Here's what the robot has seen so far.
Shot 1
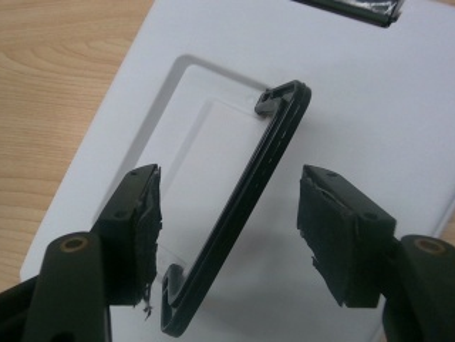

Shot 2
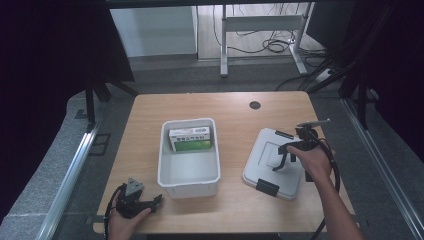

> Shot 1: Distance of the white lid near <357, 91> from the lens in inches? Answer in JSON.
{"estimate_in": 5.7}
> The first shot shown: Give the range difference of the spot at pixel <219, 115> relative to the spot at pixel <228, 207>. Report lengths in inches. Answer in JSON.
{"estimate_in": 1.9}
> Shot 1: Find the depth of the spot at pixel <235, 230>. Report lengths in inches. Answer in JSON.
{"estimate_in": 4.3}
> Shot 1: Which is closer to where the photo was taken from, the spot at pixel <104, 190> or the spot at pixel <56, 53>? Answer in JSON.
{"estimate": "spot at pixel <104, 190>"}
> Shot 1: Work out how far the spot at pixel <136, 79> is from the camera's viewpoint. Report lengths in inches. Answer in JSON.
{"estimate_in": 6.8}
